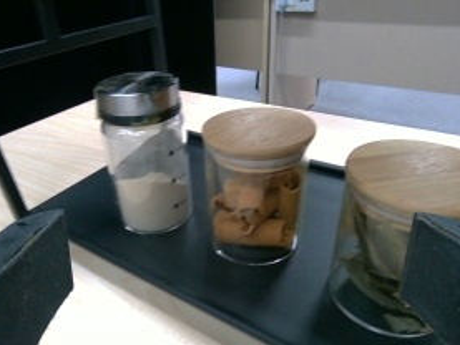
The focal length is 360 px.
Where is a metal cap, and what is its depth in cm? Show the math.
Position in the image: (137, 102)
Endpoints: (97, 97), (180, 97)
Apparent size = 180 − 97 = 83 px
Physical size ≈ 5.9 cm
Depth = focal length × physical size / apparent size = 360 × 5.9 / 83 = 25.6 cm
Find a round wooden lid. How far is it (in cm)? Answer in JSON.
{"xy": [427, 176], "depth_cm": 18.1}
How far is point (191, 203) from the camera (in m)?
0.337
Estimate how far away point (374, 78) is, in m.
1.562
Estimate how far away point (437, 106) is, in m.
2.155
